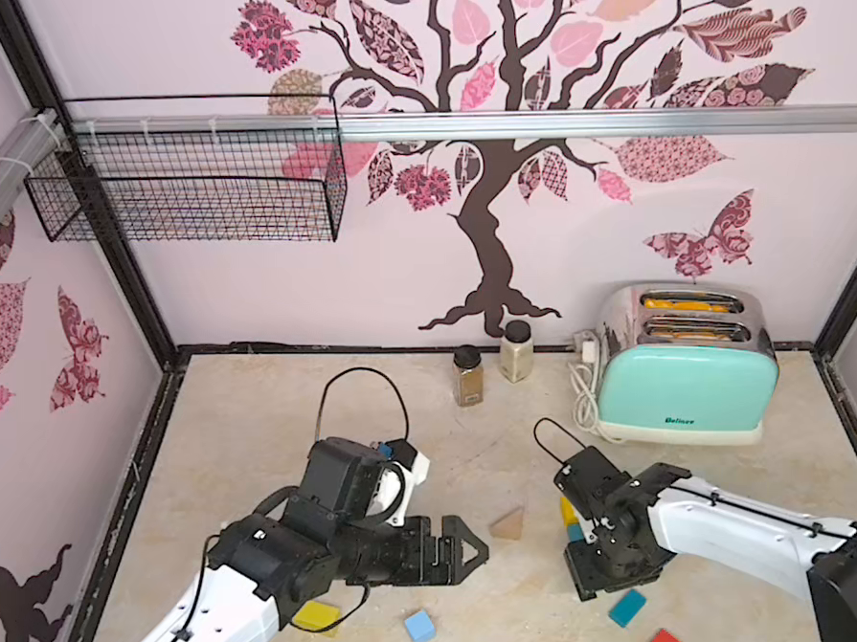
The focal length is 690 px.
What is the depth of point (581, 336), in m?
1.21
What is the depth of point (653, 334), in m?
1.02
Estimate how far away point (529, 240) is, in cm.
112.2
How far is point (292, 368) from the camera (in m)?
1.23
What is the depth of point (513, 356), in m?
1.14
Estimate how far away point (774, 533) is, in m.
0.55
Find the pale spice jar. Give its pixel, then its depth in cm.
(517, 346), 113.3 cm
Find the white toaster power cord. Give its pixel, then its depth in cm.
(587, 346), 108.9 cm
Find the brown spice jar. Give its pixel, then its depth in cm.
(470, 380), 111.1 cm
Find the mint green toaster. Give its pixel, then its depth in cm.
(682, 365), 99.4 cm
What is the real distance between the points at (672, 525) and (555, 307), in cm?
66.2
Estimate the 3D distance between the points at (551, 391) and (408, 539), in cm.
56.7
